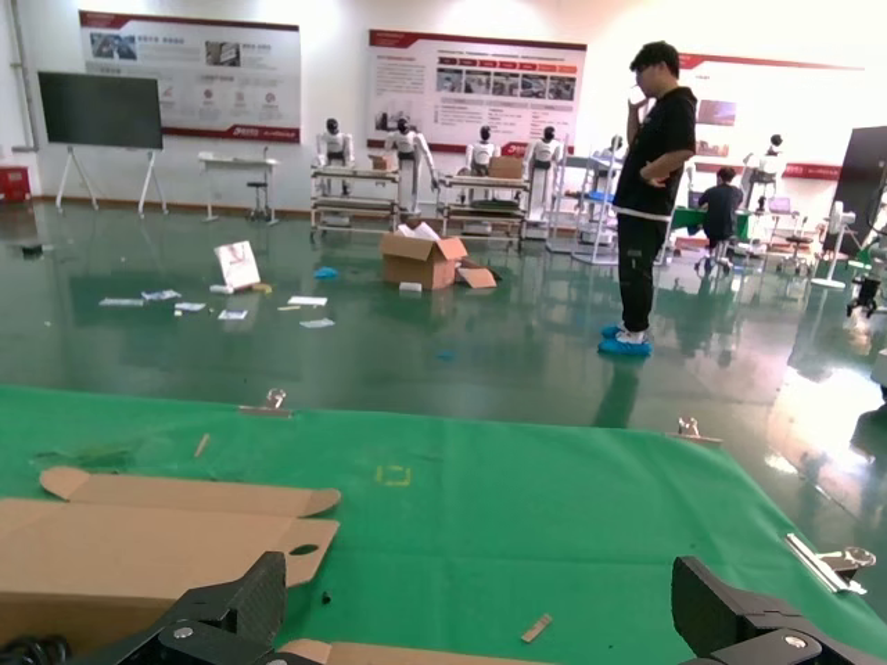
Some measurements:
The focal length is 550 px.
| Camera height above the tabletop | 342 mm |
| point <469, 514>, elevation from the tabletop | 0 mm |
